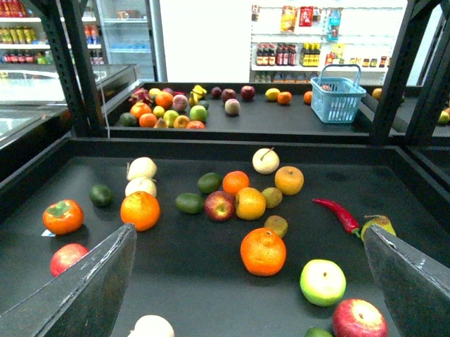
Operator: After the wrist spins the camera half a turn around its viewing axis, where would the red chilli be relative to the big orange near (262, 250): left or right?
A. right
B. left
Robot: B
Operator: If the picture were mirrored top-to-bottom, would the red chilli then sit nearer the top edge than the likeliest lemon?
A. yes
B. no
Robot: A
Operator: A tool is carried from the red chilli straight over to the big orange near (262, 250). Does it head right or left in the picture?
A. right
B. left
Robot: B
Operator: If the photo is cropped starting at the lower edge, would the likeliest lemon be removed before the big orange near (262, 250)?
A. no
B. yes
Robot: A
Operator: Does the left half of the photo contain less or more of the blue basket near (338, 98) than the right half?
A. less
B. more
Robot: A
